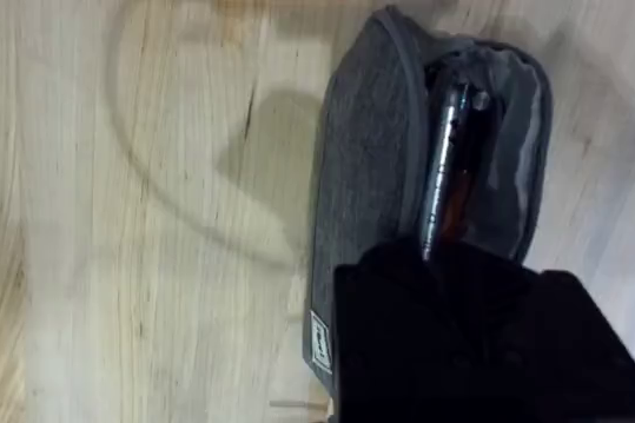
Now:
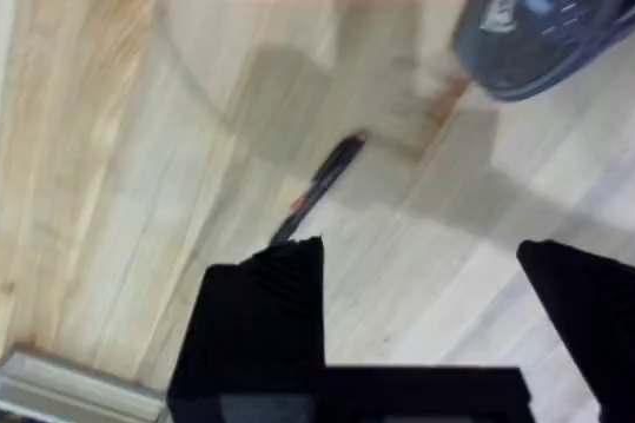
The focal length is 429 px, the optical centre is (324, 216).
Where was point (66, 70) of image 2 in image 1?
out of view
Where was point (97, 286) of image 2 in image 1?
out of view
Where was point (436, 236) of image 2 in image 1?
out of view
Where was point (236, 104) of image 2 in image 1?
out of view
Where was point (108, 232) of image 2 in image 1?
out of view
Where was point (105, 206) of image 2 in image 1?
out of view
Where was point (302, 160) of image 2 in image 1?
out of view
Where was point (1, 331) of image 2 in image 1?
out of view
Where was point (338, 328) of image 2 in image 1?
out of view
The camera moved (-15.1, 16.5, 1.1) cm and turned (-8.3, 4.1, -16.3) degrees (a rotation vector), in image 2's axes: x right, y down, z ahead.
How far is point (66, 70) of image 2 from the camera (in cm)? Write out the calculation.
Match in image 1: out of view, so can't triangulate
Estimated depth ~ 32.8 cm
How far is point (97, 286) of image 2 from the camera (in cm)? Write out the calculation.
Match in image 1: out of view, so can't triangulate
Estimated depth ~ 42.1 cm
